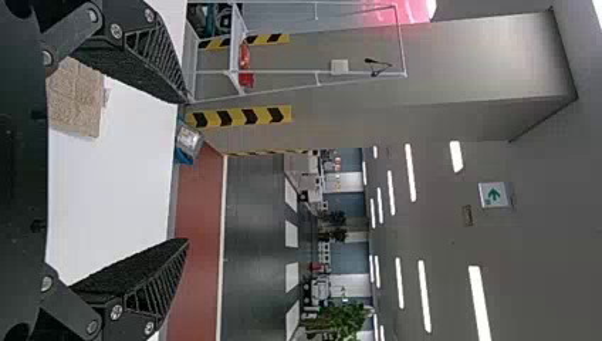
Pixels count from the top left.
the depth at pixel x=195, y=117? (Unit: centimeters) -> Looks like 227.4 centimeters.
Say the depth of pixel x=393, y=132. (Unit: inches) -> It's about 99.8 inches away.
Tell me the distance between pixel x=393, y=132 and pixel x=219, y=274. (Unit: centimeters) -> approx 201.7 centimeters
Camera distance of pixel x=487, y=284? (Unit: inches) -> Estimated at 131.4 inches.
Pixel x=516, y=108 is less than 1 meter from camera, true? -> no
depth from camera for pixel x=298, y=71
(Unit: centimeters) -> Maybe 193.2 centimeters.
